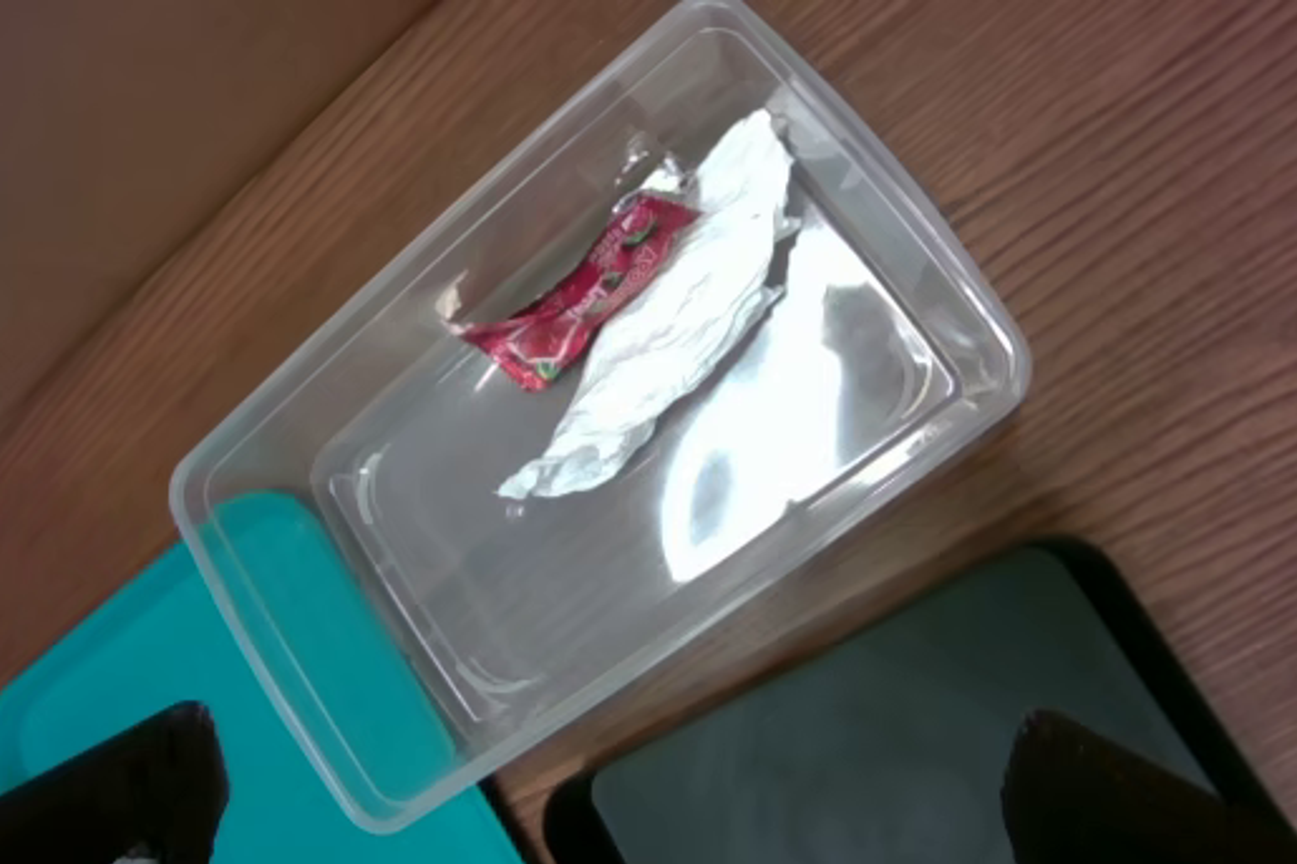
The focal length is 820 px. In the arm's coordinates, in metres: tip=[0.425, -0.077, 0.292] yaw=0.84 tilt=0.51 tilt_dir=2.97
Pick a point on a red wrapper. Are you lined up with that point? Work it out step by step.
Red wrapper: at (535, 343)
Where the gripper would land: (793, 523)
Error right in the picture ~ -0.120 m
Error up in the picture ~ 0.084 m
Picture right, in the arm's axes = (cos(yaw), sin(yaw)) = (cos(0.84), sin(0.84)) = (0.667, 0.745)
Picture up, in the arm's axes = (-sin(yaw), cos(yaw)) = (-0.745, 0.667)
Move = error right * picture right + error up * picture up = -0.120 * (0.667, 0.745) + 0.084 * (-0.745, 0.667) = (-0.143, -0.033) m
New position = tip + move = (0.425, -0.077) + (-0.143, -0.033) = (0.282, -0.110) m
Distance to move = sqrt((-0.143)**2 + (-0.033)**2) = 0.147 m
Lined up (within 0.02 m)? 0.147 >= 0.02, so no
